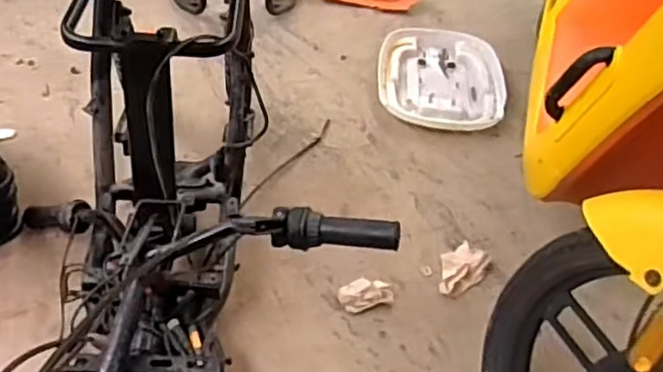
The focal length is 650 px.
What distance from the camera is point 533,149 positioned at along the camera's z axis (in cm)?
90.6

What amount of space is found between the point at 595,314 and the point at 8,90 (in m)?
1.257

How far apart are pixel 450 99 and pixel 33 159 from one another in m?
0.888

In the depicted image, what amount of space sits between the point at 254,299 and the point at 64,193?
416mm

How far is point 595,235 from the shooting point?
755 millimetres

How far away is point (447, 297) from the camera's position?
43.16 inches

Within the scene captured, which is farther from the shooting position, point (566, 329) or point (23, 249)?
point (23, 249)

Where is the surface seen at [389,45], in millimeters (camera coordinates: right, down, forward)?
(143, -353, 1618)

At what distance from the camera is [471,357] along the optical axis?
1.010 metres

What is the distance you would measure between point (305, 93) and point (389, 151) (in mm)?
264

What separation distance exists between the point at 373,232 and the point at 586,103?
0.294 meters

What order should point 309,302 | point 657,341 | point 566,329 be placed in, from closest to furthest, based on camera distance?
point 657,341
point 566,329
point 309,302

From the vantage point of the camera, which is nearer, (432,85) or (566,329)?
(566,329)

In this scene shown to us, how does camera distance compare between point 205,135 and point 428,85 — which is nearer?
point 205,135

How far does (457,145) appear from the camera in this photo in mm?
1427

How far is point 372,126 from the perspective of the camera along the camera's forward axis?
1423 mm

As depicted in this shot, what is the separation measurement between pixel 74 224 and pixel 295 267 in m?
0.358

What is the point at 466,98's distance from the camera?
59.95 inches

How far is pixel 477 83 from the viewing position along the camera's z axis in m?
1.564

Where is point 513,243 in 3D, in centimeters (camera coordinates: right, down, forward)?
(32.4, 9.9, 121.9)

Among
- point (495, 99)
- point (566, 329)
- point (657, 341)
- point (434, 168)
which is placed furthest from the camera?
point (495, 99)

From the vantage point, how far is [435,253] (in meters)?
1.165

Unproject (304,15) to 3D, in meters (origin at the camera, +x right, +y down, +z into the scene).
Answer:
(-0.075, -0.471, 1.752)
